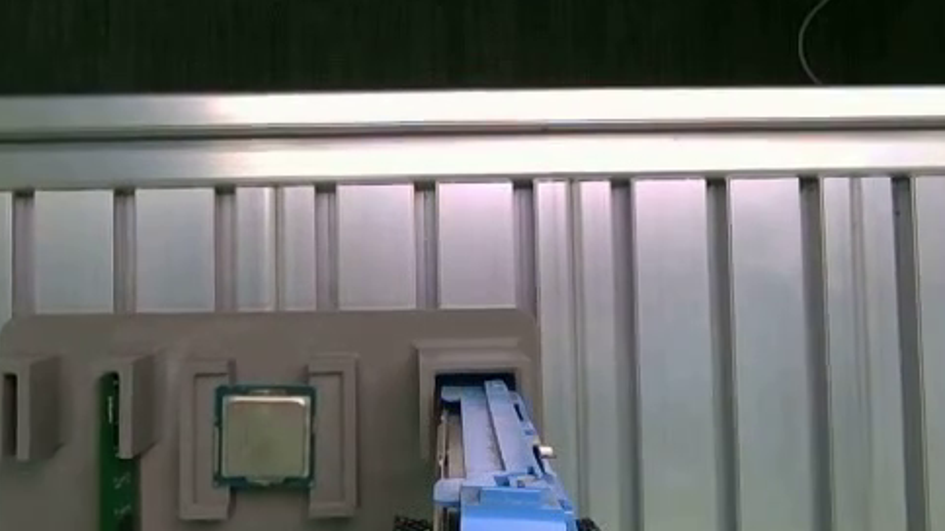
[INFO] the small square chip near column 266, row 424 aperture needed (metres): 0.035
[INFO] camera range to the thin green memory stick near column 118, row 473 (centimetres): 27.6
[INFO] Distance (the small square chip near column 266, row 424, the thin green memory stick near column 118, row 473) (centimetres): 5.5
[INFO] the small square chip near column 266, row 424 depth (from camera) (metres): 0.283
